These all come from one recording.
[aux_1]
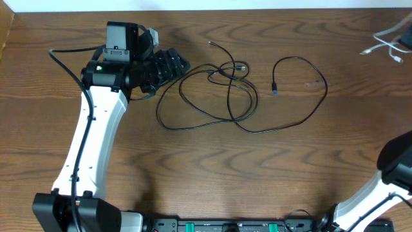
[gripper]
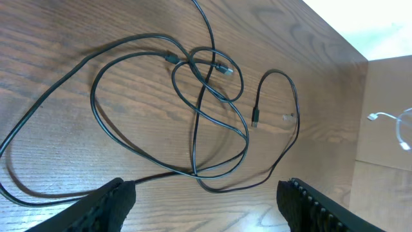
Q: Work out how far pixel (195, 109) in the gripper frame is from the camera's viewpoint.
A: Around 35.3 centimetres
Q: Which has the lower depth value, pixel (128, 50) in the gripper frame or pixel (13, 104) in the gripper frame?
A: Pixel (13, 104) in the gripper frame
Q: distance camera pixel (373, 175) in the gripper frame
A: Around 79.4 centimetres
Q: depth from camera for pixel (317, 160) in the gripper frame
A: Around 64.5 centimetres
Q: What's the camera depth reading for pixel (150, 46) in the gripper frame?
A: Around 30.7 centimetres
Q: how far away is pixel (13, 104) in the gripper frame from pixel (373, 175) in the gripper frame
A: Around 104.9 centimetres
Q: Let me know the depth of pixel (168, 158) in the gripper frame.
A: Around 33.9 centimetres
